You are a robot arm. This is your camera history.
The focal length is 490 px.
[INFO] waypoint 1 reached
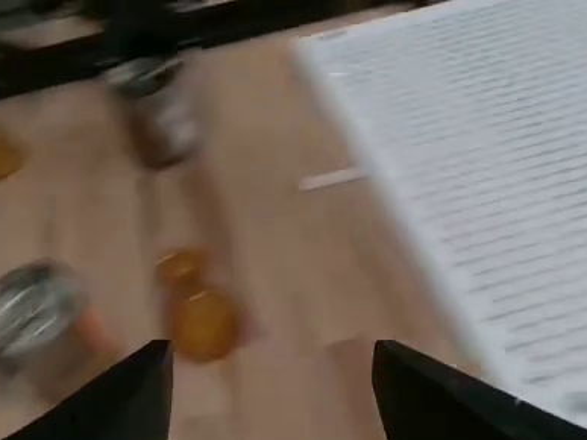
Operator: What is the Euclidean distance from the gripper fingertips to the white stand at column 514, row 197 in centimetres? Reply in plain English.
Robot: Straight-line range from the fingertips to the white stand at column 514, row 197: 21.9 centimetres.
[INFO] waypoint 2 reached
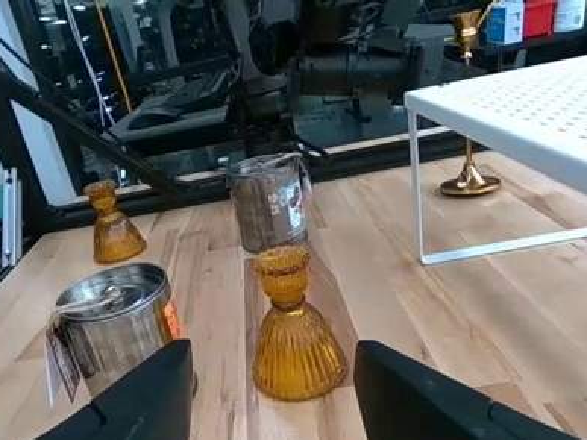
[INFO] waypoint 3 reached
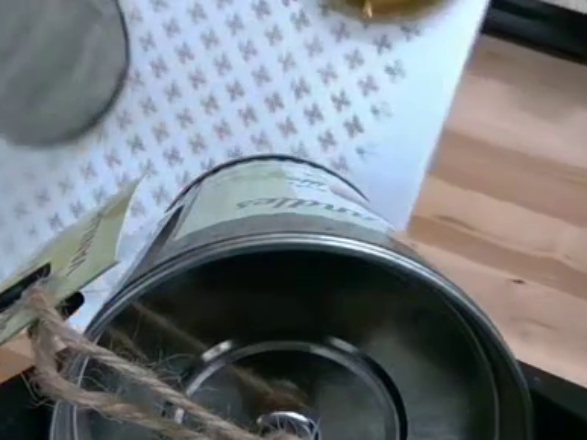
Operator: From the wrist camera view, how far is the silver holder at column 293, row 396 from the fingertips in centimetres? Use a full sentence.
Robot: The Euclidean distance from the gripper fingertips to the silver holder at column 293, row 396 is 3.0 centimetres.
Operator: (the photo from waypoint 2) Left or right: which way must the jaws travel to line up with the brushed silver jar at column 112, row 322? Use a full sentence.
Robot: Compared with the jaws, the brushed silver jar at column 112, row 322 is off to the left.
